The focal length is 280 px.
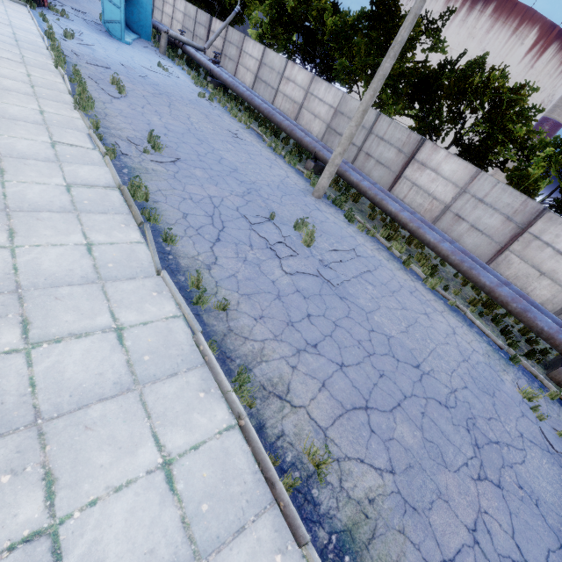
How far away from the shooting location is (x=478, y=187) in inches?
472

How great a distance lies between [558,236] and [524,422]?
7.55 m

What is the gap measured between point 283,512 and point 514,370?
843 centimetres

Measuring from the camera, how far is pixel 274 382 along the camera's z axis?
4609 mm

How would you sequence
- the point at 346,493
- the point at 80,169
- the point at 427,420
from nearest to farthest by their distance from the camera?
1. the point at 346,493
2. the point at 427,420
3. the point at 80,169

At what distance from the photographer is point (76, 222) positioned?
539 cm

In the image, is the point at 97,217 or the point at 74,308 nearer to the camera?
the point at 74,308

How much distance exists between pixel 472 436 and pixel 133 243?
7.75m

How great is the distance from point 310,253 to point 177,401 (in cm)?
565

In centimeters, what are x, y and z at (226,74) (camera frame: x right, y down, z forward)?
(-393, -1506, 2047)

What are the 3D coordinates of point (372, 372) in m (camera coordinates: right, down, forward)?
(1.87, 1.87, 5.73)

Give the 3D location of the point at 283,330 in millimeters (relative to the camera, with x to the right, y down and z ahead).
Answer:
(43, 981, 5555)

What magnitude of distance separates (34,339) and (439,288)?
10985 millimetres

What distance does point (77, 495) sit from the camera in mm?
2758

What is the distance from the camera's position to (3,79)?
27.6ft

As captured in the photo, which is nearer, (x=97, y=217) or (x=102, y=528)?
(x=102, y=528)

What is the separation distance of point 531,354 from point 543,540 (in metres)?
6.26

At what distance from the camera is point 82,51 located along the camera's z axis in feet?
45.7

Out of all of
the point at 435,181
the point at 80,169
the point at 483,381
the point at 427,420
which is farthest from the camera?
the point at 435,181

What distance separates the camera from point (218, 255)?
6.44m

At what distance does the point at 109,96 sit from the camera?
10953mm

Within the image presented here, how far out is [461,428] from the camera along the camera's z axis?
5.61 metres

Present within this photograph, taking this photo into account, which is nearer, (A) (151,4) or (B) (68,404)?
(B) (68,404)
